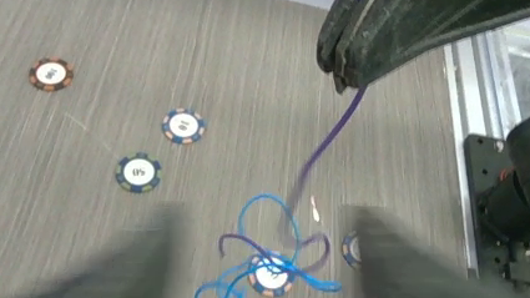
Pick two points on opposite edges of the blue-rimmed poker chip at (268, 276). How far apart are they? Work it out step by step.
Actual size ≈ 3.8 cm
Edges: (247, 276), (291, 276)
Apparent size = 291 − 247 = 44 px
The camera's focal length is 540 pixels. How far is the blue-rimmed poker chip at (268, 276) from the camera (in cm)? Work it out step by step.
Distance from the camera = focal length × actual size ÷ apparent size = 540 × 3.8 ÷ 44 = 46.6 cm
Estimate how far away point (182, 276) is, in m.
0.449
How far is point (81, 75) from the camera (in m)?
0.537
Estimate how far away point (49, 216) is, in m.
0.451
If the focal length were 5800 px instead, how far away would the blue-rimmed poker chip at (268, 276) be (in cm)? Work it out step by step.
Distance from the camera = focal length × actual size ÷ apparent size = 5800 × 3.8 ÷ 44 = 500.9 cm
